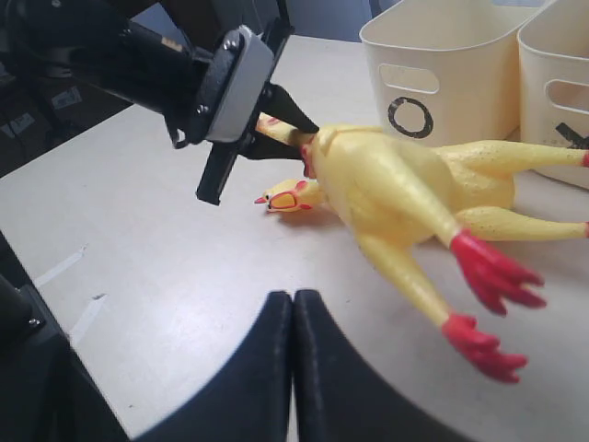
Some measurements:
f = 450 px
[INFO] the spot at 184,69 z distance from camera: 12.0 in
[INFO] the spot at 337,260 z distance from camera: 18.5 in
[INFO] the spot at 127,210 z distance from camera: 25.9 in
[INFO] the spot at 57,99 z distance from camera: 74.3 in
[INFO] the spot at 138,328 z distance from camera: 18.6 in
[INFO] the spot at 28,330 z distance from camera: 19.7 in
